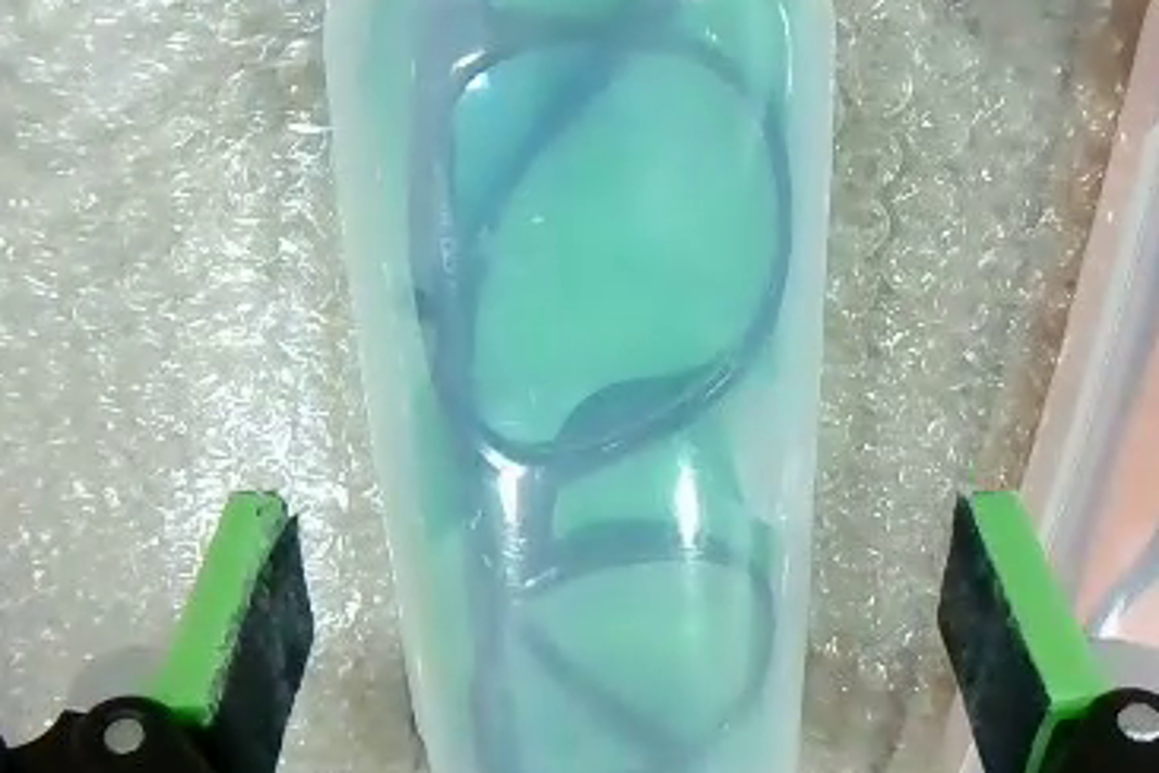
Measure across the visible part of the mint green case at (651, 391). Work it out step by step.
True size ≈ 6.4 cm
Edge pixels: (365, 391), (818, 391)
Size in the image = 818 - 365 = 453 px
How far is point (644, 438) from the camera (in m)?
0.150
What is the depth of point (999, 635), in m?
0.113
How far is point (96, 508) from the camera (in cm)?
16.9
